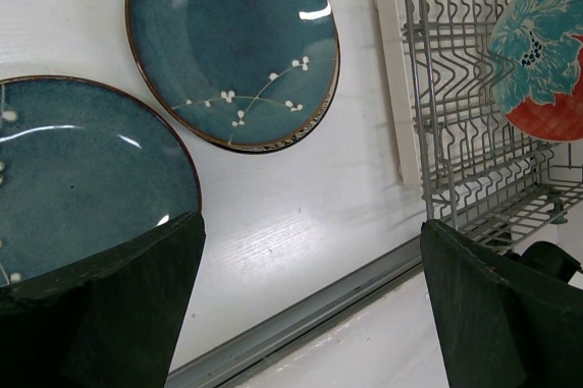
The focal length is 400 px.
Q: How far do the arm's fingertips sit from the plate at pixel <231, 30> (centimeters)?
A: 29.8cm
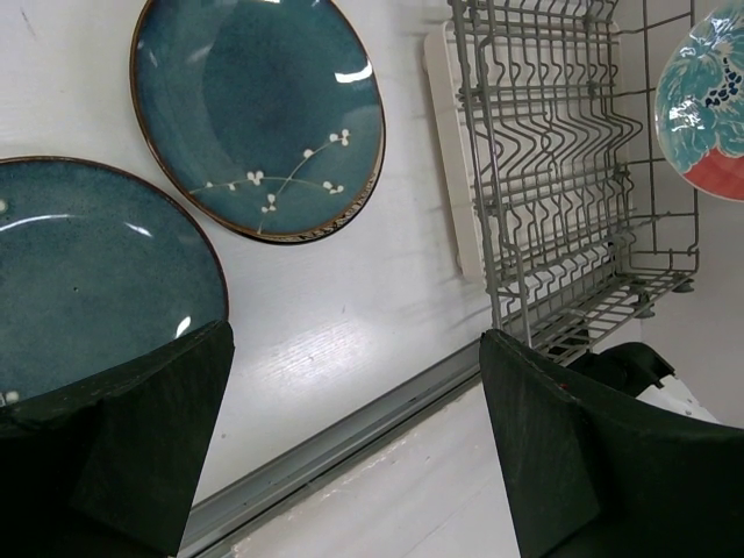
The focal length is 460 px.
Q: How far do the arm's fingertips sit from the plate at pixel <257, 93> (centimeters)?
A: 29.7cm
